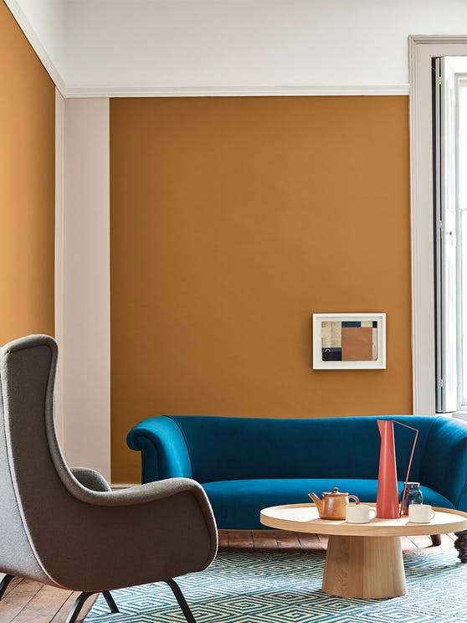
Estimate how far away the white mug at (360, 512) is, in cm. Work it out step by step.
Opposite edges: (345, 513), (375, 513)
Physical span ≈ 12.6 cm
Span in pixels = 375 - 345 = 30 px
Focal length ≈ 780 px
Depth = focal length · physical span / span in pixels = 780 · 12.6 / 30 = 327.6 cm
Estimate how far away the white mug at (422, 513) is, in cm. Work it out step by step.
Opposite edges: (407, 514), (434, 514)
Physical span ≈ 11.5 cm
Span in pixels = 434 - 407 = 27 px
Depth = focal length · physical span / span in pixels = 780 · 11.5 / 27 = 332.2 cm
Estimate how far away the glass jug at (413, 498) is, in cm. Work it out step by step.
Opposite edges: (408, 482), (407, 515)
Physical span ≈ 14.9 cm
Span in pixels = √((408 - 407)² + (515 - 482)²) = 33 px
Depth = focal length · physical span / span in pixels = 780 · 14.9 / 33 = 352.2 cm
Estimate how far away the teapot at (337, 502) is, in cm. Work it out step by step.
Opposite edges: (311, 500), (359, 500)
Physical span ≈ 21.2 cm
Span in pixels = 359 - 311 = 48 px
Depth = focal length · physical span / span in pixels = 780 · 21.2 / 48 = 344.5 cm
